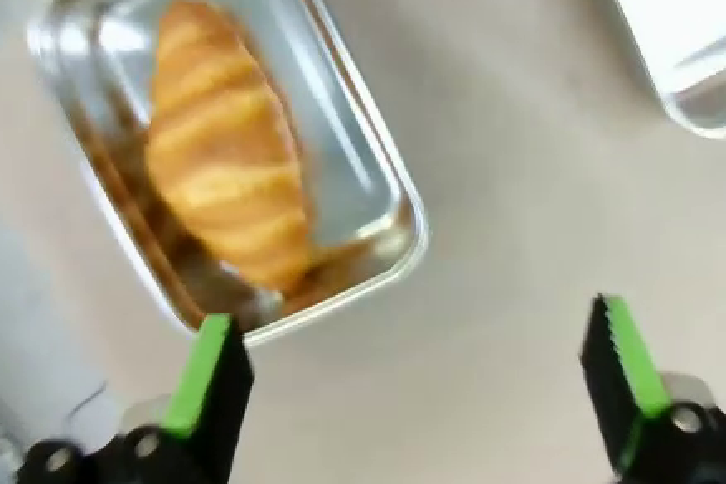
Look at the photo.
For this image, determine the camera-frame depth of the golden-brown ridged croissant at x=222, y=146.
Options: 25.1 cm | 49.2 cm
25.1 cm
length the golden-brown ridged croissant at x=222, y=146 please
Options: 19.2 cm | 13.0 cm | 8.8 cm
13.0 cm
